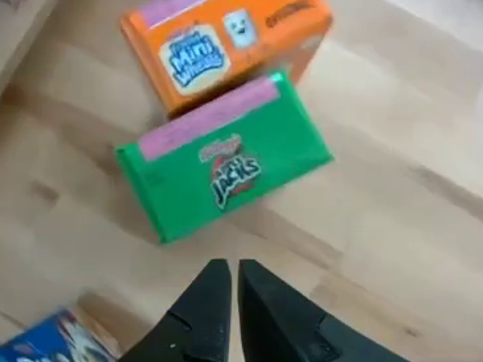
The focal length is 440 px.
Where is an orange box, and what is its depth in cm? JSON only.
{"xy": [238, 23], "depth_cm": 16.0}
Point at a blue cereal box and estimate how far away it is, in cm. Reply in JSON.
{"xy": [66, 345], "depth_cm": 21.7}
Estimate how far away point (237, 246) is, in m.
0.28
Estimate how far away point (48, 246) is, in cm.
28.0
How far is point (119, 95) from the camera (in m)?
0.29
